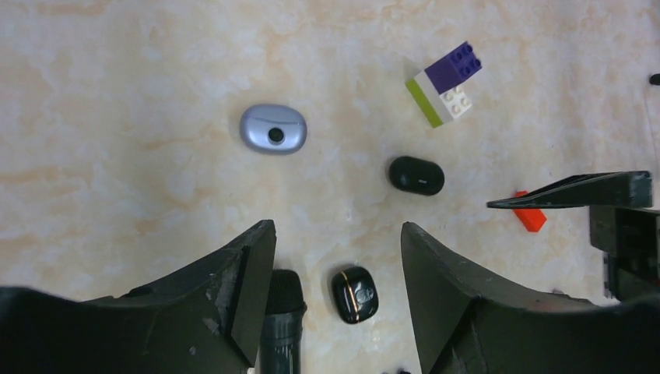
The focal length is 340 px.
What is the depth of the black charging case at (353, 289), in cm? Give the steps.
Actual size ≈ 5.3 cm
Edges: (346, 268), (363, 320)
Size in pixels = √((363 - 346)² + (320 - 268)²) = 55 px
Distance from the camera = focal length × actual size / size in pixels = 340 × 5.3 / 55 = 32.8 cm
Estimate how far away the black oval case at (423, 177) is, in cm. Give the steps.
Actual size ≈ 6.5 cm
Edges: (388, 169), (443, 182)
Size in pixels = √((443 - 388)² + (182 - 169)²) = 57 px
Distance from the camera = focal length × actual size / size in pixels = 340 × 6.5 / 57 = 38.8 cm
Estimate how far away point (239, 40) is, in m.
0.335
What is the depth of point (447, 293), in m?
0.087
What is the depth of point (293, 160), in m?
0.342
